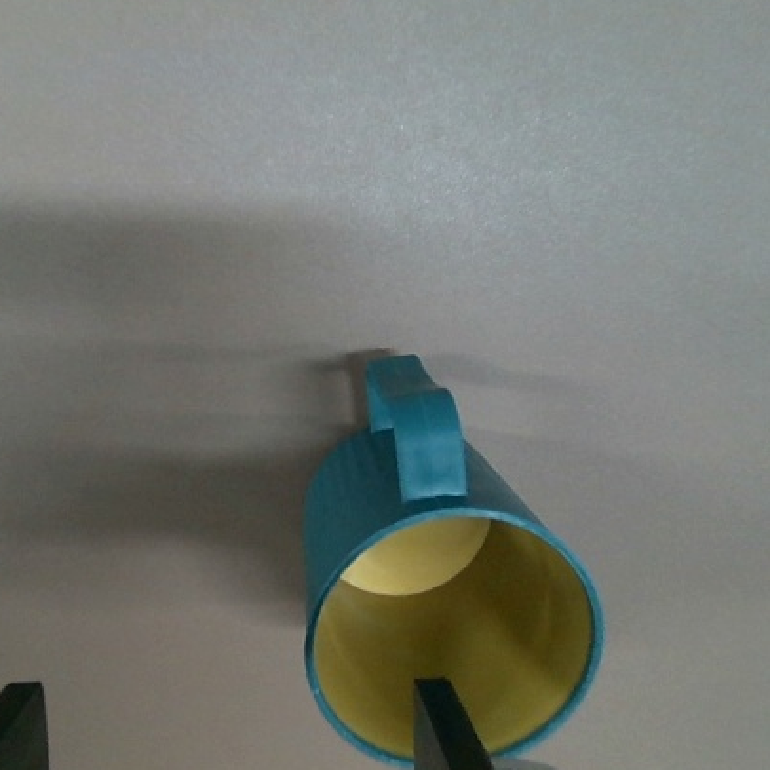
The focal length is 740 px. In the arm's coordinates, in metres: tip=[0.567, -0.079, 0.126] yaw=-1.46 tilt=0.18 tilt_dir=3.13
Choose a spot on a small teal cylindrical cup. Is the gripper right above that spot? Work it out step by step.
Small teal cylindrical cup: pixel (438, 575)
Spot straight below the gripper: (255, 489)
Error right in the image ≈ 0.072 m
Error up in the image ≈ -0.035 m
Image right, in the arm's axes = (cos(yaw), sin(yaw)) = (cos(-1.46), sin(-1.46)) = (0.111, -0.994)
Image up, in the arm's axes = (-sin(yaw), cos(yaw)) = (0.994, 0.111)
Move = error right × image right + error up × image up = 0.072 × (0.111, -0.994) + (-0.035) × (0.994, 0.111) = (-0.027, -0.075) m
New position = tip + move = (0.567, -0.079) + (-0.027, -0.075) = (0.540, -0.154) m
Length of the move = √((-0.027)² + (-0.075)²) = 0.080 m
Lined up (within 0.02 m)? 0.080 ≥ 0.02, so no
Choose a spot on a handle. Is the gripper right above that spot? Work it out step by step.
Handle: pixel (409, 407)
Spot straight below the gripper: (255, 489)
Error right in the image ≈ 0.046 m
Error up in the image ≈ 0.052 m
Image right, in the arm's axes = (cos(yaw), sin(yaw)) = (cos(-1.46), sin(-1.46)) = (0.111, -0.994)
Image up, in the arm's axes = (-sin(yaw), cos(yaw)) = (0.994, 0.111)
Move = error right × image right + error up × image up = 0.046 × (0.111, -0.994) + 0.052 × (0.994, 0.111) = (0.057, -0.040) m
New position = tip + move = (0.567, -0.079) + (0.057, -0.040) = (0.624, -0.119) m
Length of the move = √(0.057² + (-0.040)²) = 0.070 m
Lined up (within 0.02 m)? 0.070 ≥ 0.02, so no
